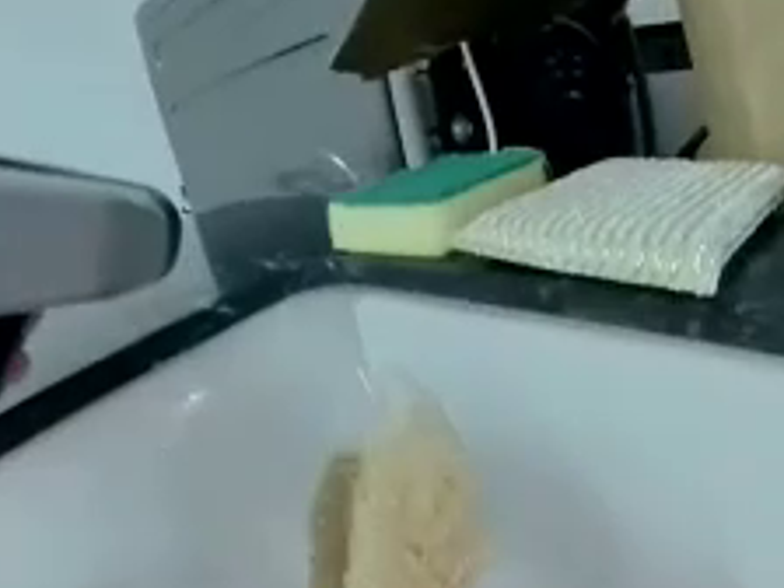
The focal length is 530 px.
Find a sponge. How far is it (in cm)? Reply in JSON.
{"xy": [407, 215], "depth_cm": 19.8}
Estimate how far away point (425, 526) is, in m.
0.096
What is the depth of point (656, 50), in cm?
91.6
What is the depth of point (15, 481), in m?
0.161
